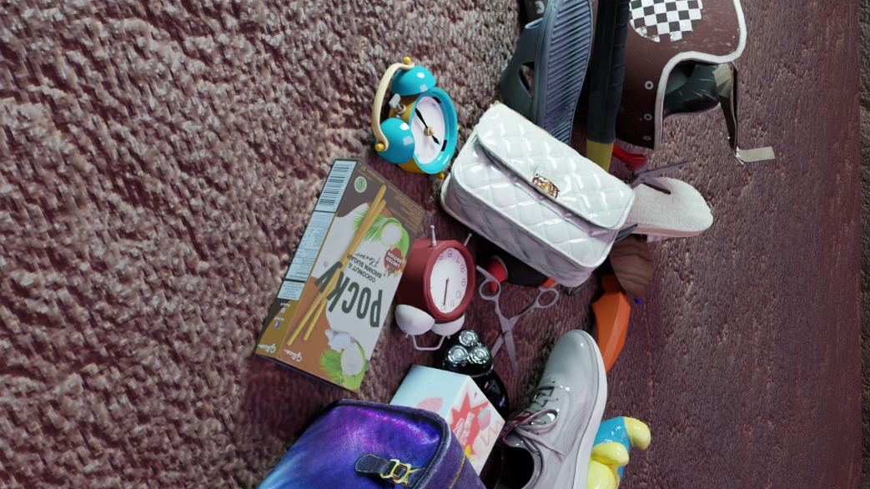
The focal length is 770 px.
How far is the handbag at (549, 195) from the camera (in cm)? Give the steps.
Opposite edges: (459, 152), (610, 250)
Real size parallel to the image plane ≈ 19.4 cm
Size in pixels = sqrt((610 - 459)^2 + (250 - 152)^2) = 180 px
Distance from the camera = focal length * real size / size in pixels = 770 * 19.4 / 180 = 83.0 cm
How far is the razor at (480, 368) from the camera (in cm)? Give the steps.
Opposite edges: (440, 349), (509, 404)
Real size parallel to the image plane ≈ 9.8 cm
Size in pixels = sqrt((509 - 440)^2 + (404 - 349)^2) = 88 px
Distance from the camera = focal length * real size / size in pixels = 770 * 9.8 / 88 = 85.8 cm
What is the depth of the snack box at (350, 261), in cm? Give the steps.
Opposite edges: (384, 178), (304, 373)
Real size parallel to the image plane ≈ 19.1 cm
Size in pixels = sqrt((384 - 304)^2 + (373 - 178)^2) = 211 px
Distance from the camera = focal length * real size / size in pixels = 770 * 19.1 / 211 = 69.7 cm
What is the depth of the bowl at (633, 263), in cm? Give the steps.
Opposite edges: (631, 233), (631, 298)
Real size parallel to the image plane ≈ 9.5 cm
Size in pixels = 298 - 233 = 65 px
Distance from the camera = focal length * real size / size in pixels = 770 * 9.5 / 65 = 112.5 cm
